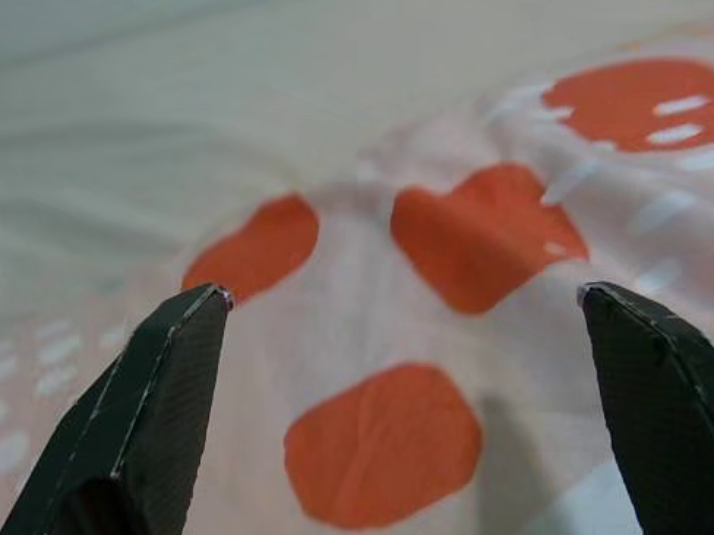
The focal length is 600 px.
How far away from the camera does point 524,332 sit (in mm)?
151

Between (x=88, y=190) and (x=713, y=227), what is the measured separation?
0.49 m

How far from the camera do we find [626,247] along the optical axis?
6.33 inches

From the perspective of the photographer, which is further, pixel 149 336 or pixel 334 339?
pixel 334 339

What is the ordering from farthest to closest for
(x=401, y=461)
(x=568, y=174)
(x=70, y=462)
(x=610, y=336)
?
(x=568, y=174), (x=401, y=461), (x=610, y=336), (x=70, y=462)

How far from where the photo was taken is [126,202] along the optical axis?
19.45 inches

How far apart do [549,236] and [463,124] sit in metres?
0.07

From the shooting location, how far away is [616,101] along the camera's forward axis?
0.673ft

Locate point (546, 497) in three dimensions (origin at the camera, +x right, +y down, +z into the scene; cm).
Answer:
(4.0, 4.8, 12.7)

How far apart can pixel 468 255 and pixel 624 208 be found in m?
0.05

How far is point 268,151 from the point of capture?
522mm

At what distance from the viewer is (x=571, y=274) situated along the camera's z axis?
0.16 m

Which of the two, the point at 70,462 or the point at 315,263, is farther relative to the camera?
the point at 315,263

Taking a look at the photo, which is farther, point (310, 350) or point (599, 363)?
point (310, 350)

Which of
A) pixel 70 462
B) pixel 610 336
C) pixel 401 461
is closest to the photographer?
pixel 70 462

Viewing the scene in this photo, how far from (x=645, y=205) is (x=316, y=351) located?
0.10 metres

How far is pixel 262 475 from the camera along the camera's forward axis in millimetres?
146

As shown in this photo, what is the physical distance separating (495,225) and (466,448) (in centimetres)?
6.6

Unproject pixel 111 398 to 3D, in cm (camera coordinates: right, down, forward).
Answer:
(-3.1, 1.6, 7.6)

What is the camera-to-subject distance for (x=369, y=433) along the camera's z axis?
0.478ft

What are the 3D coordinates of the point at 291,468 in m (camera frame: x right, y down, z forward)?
(-0.015, 0.048, 0.145)

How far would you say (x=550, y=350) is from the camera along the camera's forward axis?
5.75 inches

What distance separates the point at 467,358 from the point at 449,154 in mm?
83
